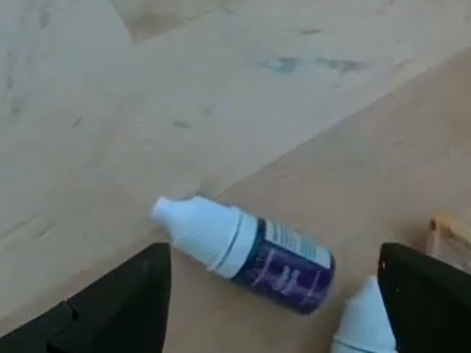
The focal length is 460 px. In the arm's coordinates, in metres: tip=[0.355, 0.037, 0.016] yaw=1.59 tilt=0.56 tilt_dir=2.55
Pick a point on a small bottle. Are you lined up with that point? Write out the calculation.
Small bottle: at (263, 256)
Going straight down, the gripper lands at: (261, 256)
Offset right in the image ≈ 0.001 m
Offset up in the image ≈ 0.000 m
Image right, in the arm's axes = (cos(yaw), sin(yaw)) = (cos(1.59), sin(1.59)) = (-0.019, 1.000)
Image up, in the arm's axes = (-sin(yaw), cos(yaw)) = (-1.000, -0.019)
Move = offset right × image right + offset up × image up = 0.001 × (-0.019, 1.000) + 0.000 × (-1.000, -0.019) = (0.000, 0.001) m
New position = tip + move = (0.355, 0.037) + (0.000, 0.001) = (0.355, 0.038) m
Length of the move = √(0.000² + 0.001²) = 0.001 m
Lined up (within 0.02 m)? 0.001 < 0.02, so yes
